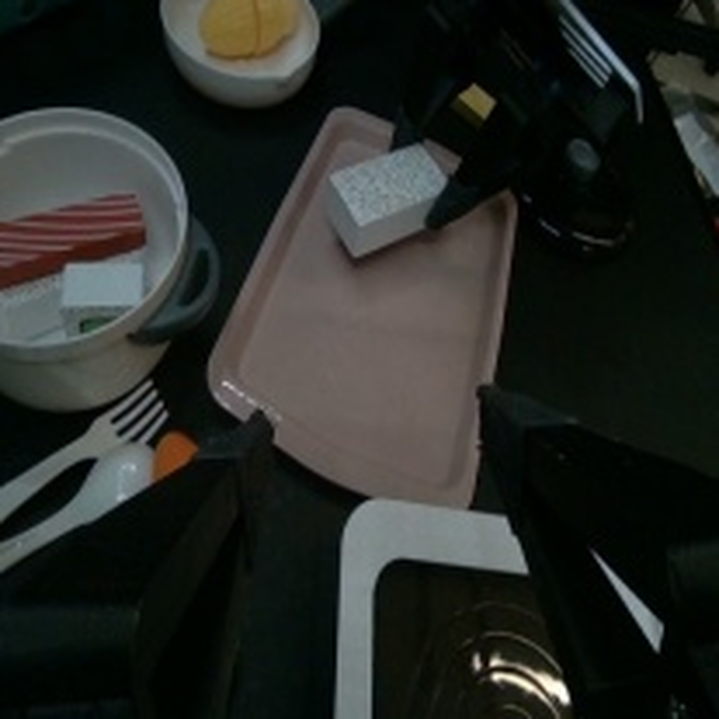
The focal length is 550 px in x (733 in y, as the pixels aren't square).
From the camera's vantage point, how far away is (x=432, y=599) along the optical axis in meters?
0.239

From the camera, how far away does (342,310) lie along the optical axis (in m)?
0.326

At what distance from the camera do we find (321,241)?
345 millimetres

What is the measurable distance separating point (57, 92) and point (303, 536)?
29.1 cm

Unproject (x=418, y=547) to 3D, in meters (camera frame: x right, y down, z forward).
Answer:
(0.026, 0.062, 0.241)

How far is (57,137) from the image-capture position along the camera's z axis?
29.5cm

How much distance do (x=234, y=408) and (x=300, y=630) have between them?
0.090 metres

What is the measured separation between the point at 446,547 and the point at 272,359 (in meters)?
0.122

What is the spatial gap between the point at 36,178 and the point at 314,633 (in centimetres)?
23.4

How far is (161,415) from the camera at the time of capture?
0.278 m

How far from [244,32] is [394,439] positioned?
261 millimetres

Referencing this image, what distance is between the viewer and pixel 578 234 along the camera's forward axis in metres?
0.384

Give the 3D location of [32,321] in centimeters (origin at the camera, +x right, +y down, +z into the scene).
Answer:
(-16.4, -1.5, 27.3)

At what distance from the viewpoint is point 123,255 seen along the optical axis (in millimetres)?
295

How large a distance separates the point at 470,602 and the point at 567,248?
22.3cm

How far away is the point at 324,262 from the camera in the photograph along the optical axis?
0.339 m

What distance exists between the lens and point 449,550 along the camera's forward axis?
24.4 cm

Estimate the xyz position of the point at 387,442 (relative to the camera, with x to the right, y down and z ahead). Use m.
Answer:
(0.015, 0.033, 0.293)
